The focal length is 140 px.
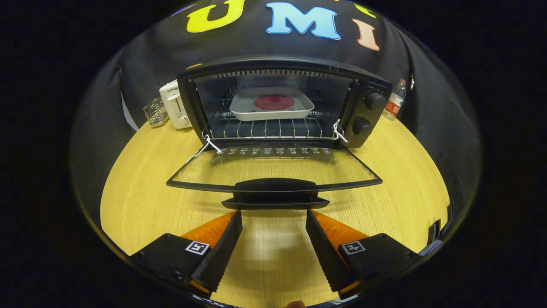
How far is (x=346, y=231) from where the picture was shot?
0.091 m

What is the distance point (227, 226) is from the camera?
0.353ft

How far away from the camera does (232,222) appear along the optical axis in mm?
116
